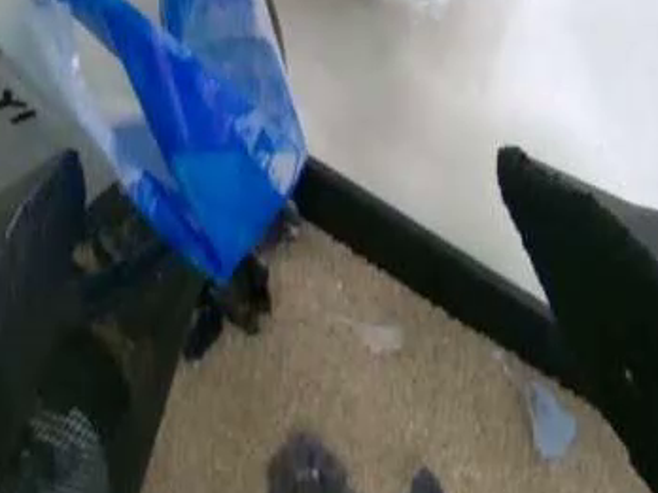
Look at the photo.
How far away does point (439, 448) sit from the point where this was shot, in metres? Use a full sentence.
The range from the camera to point (439, 448) is 0.487 m.
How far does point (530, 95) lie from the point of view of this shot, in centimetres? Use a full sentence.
Point (530, 95) has a depth from the camera of 46.1 cm.
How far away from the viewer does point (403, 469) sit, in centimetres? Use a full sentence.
Point (403, 469) is at a depth of 46.7 cm.
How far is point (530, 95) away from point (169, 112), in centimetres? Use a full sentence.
The distance separating point (530, 95) and point (169, 112) is roughly 38.4 cm.
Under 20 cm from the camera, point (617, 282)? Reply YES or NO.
YES
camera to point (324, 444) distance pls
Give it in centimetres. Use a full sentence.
From where the picture was taken, point (324, 444) is about 45.3 cm away.
